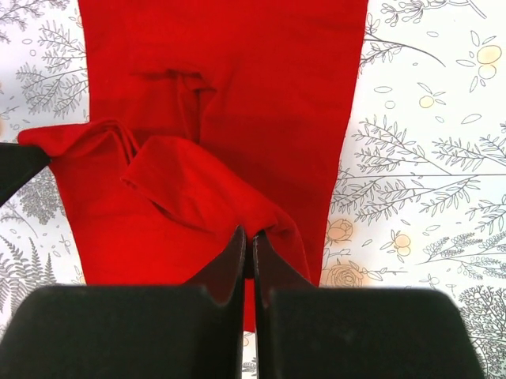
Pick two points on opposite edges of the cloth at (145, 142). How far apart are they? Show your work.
Physical size: about 21.5 cm
Opposite edges: (20, 142), (341, 142)
Size in pixels = 341 - 20 = 321 px
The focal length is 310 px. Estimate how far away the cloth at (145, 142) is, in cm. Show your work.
Depth = focal length * physical size / size in pixels = 310 * 21.5 / 321 = 20.8 cm
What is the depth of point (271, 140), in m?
0.23
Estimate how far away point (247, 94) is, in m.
0.22
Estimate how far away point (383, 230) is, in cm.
22.5
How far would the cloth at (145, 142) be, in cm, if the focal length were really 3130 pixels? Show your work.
Depth = focal length * physical size / size in pixels = 3130 * 21.5 / 321 = 209.6 cm
